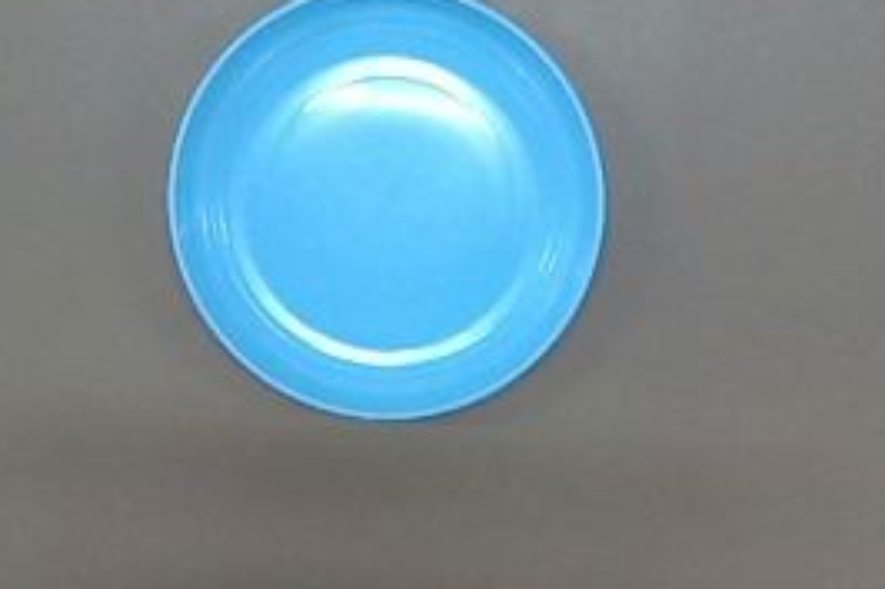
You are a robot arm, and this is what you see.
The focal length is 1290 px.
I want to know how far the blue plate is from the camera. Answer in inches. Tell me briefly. From where the picture was taken, the blue plate is about 23.6 inches away.
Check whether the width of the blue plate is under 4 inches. No.
